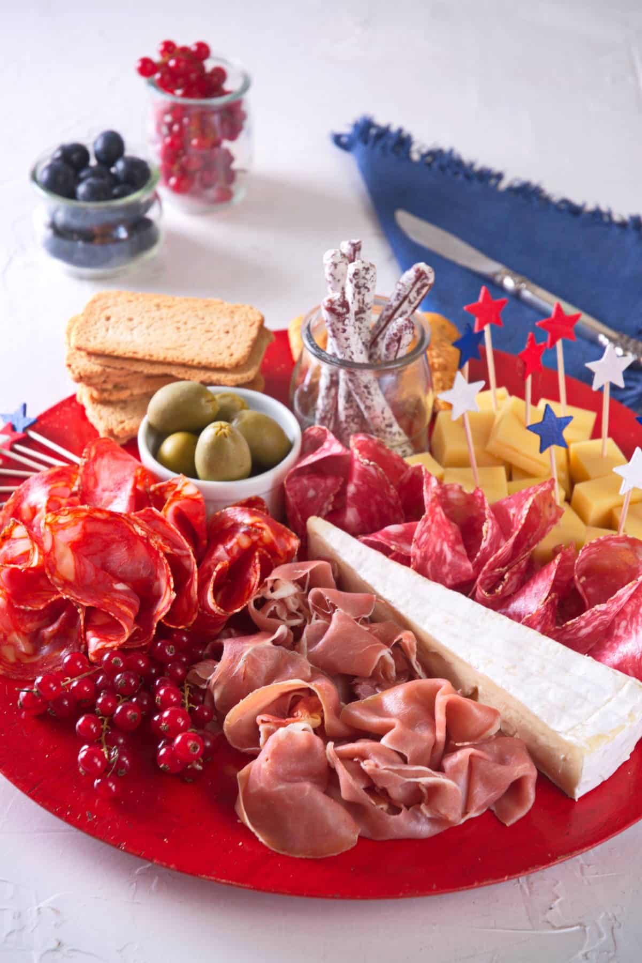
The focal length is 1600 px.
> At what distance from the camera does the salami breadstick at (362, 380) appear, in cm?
~62.4cm
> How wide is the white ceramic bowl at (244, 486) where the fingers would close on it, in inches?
~2.3in
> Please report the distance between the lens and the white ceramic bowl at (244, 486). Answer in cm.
~60.4cm
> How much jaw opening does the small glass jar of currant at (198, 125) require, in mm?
~51mm
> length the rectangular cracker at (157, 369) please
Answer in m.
~0.080m
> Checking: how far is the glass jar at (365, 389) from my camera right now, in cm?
~62.6cm
